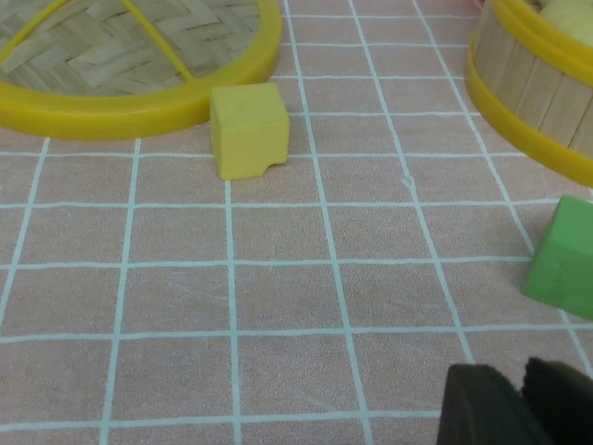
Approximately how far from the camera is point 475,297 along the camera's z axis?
31.9cm

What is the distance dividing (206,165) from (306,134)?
0.068 metres

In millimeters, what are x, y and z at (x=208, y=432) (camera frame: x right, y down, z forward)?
(-33, 79, 247)

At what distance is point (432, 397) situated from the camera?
0.896ft

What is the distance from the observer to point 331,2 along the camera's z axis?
53.3cm

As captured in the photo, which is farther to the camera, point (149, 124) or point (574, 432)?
point (149, 124)

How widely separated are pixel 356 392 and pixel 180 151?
17.7 centimetres

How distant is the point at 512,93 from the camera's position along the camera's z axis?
15.91 inches

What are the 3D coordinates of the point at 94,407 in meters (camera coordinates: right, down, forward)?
(-0.077, 0.071, 0.248)

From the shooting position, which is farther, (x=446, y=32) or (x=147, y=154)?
(x=446, y=32)

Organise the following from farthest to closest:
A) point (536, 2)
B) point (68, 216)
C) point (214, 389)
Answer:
point (536, 2) → point (68, 216) → point (214, 389)

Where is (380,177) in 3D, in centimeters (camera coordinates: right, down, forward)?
(4.7, -2.5, 37.8)

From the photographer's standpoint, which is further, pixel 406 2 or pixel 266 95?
pixel 406 2

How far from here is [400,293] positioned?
314 millimetres

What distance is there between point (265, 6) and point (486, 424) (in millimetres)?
403

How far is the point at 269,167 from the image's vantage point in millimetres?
373

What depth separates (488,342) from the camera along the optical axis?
299 mm

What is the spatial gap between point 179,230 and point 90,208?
0.047 m

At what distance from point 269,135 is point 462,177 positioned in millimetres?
115

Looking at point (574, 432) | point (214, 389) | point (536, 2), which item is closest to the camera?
point (574, 432)

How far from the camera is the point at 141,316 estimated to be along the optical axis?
284 millimetres

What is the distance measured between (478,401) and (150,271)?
224 millimetres

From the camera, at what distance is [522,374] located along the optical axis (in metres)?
0.289
